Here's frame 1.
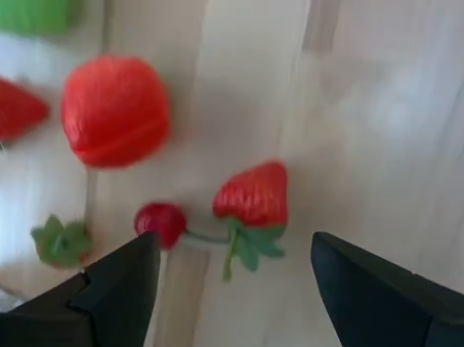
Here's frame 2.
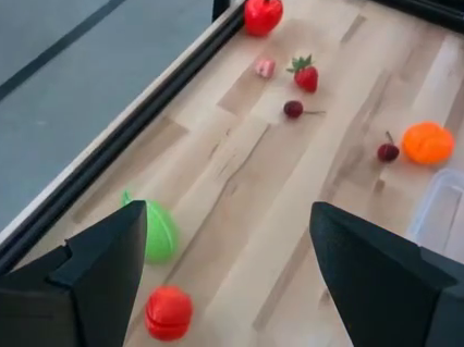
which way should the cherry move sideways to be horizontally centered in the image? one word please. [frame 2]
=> left
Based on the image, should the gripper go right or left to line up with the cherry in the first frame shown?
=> left
